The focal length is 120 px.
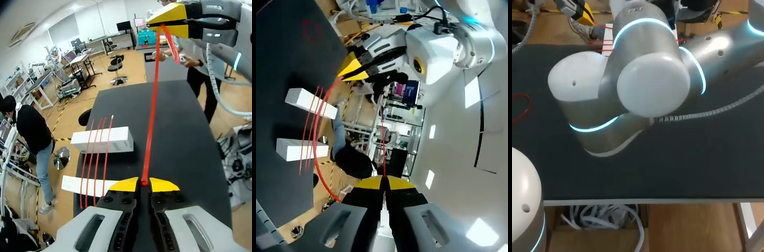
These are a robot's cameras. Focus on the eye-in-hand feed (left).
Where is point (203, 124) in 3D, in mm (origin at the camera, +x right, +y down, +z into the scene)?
(390, -7, 508)

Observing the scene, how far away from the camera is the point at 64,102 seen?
8.515ft

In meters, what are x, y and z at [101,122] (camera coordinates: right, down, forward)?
(-0.143, -0.020, 0.694)

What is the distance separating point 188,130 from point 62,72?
298.4 centimetres

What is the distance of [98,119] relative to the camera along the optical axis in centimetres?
71.8

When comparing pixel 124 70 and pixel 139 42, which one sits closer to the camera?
pixel 139 42

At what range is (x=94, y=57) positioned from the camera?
13.884ft

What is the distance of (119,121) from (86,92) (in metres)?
2.24

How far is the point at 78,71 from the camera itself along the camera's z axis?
2309mm

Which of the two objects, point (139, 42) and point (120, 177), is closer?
point (120, 177)

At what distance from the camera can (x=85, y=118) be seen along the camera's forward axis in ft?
3.29

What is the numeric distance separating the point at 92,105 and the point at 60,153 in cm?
107.6

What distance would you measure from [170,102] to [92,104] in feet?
6.01

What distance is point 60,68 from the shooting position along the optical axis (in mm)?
2299

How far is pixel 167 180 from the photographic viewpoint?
16.11 inches

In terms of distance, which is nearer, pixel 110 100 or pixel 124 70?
pixel 110 100

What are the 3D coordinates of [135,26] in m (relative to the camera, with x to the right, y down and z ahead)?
(0.152, -3.625, 3.217)

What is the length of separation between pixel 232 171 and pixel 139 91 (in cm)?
118.3

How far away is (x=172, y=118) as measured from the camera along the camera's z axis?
0.58 metres

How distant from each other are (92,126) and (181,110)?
1.670 feet

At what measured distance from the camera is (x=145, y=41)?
1.48 metres

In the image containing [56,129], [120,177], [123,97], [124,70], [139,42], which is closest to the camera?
[120,177]

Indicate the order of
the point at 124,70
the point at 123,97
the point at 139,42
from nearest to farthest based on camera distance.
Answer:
the point at 123,97, the point at 139,42, the point at 124,70
